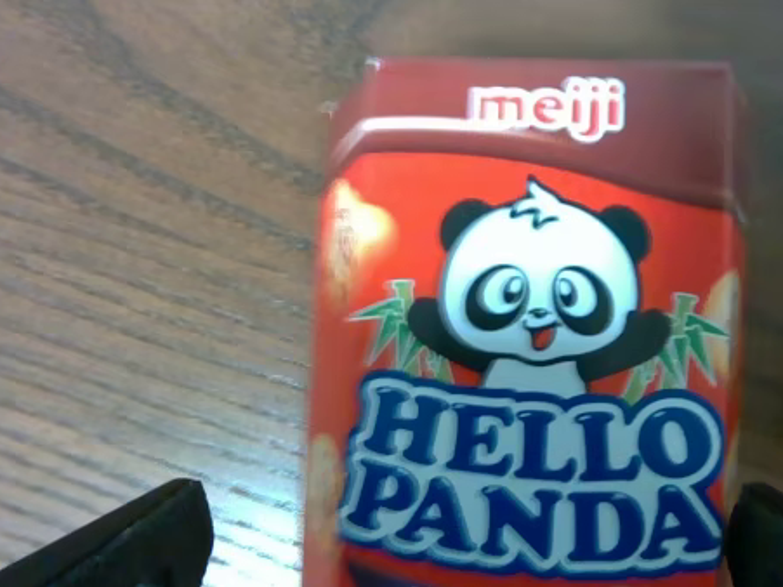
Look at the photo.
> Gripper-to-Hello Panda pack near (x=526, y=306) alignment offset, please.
The move is 1.1 cm to the right and 3.5 cm up.
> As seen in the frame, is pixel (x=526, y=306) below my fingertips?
No.
